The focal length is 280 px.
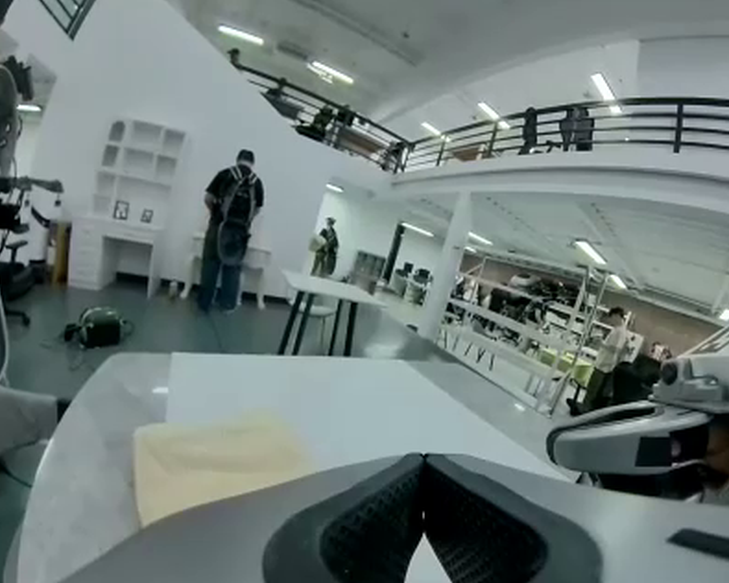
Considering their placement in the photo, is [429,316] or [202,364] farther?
[429,316]

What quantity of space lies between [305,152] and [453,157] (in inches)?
112.11

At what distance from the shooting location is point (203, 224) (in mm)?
3465

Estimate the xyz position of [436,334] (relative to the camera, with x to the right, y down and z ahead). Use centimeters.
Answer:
(112.7, 68.5, 426.0)

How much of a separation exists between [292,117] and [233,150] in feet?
7.947

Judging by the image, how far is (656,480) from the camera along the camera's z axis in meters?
0.102

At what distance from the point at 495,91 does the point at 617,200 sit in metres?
4.217

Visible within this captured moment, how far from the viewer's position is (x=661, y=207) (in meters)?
1.684

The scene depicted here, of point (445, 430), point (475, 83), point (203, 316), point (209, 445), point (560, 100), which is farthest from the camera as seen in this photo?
point (475, 83)

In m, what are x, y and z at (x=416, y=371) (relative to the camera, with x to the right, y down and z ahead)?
(0.172, 0.276, 0.917)

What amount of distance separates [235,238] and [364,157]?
4001 mm

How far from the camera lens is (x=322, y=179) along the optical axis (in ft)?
13.283

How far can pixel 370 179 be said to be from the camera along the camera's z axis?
19.630ft

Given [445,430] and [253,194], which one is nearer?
[445,430]

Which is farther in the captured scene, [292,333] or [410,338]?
[410,338]

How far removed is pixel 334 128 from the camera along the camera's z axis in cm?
563.9

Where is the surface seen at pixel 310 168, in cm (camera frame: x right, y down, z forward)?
(-79.9, -175.4, 393.2)

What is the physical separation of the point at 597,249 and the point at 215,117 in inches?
236.06

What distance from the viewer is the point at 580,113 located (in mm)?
2607

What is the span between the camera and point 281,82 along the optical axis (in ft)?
15.874

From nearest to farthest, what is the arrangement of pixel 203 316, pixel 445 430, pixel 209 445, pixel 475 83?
1. pixel 209 445
2. pixel 445 430
3. pixel 203 316
4. pixel 475 83

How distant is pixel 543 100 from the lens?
4.287 m

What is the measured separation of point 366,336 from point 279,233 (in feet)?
6.223
